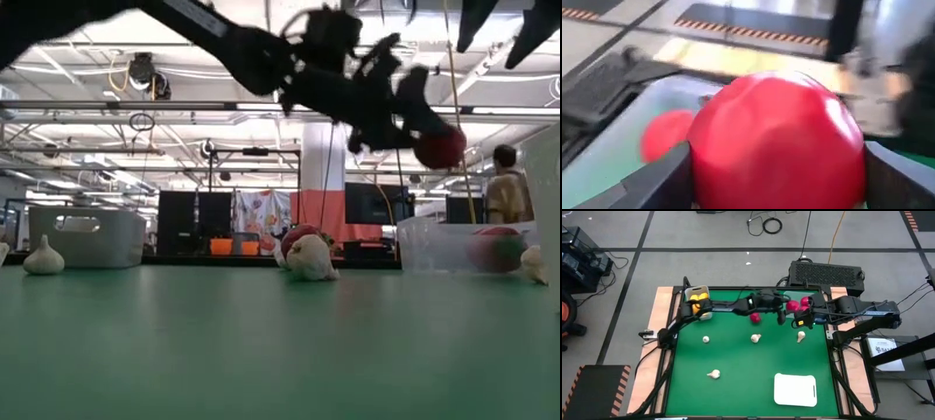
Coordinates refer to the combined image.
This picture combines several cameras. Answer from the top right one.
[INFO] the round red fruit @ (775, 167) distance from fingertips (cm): 2.6
